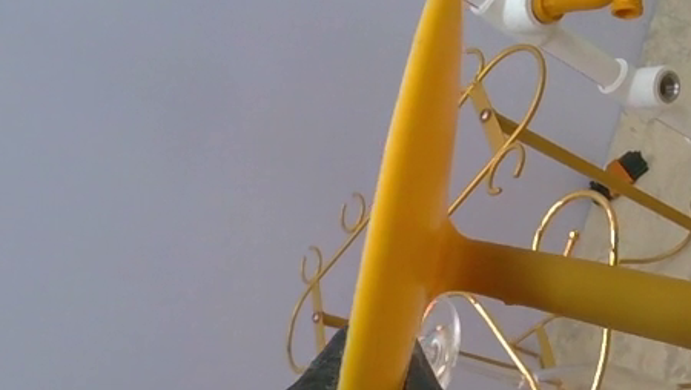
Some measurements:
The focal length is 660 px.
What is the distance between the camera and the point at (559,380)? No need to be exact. Approximately 71 centimetres.
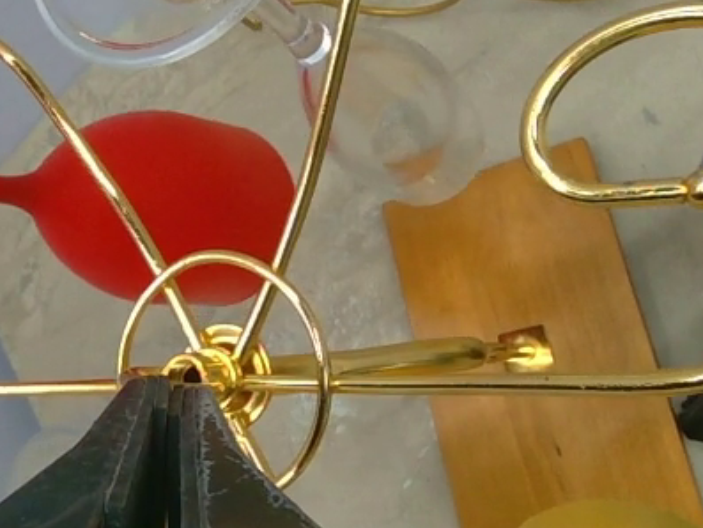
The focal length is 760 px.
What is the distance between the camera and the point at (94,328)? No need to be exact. Approximately 58 centimetres.
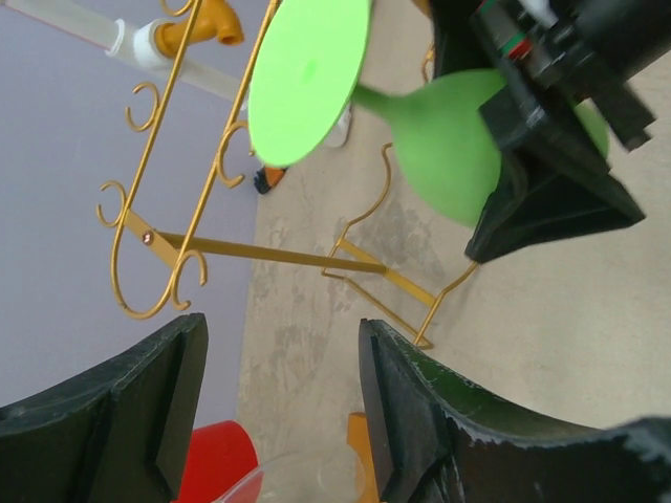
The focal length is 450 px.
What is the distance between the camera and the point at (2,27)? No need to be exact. Approximately 47 centimetres.
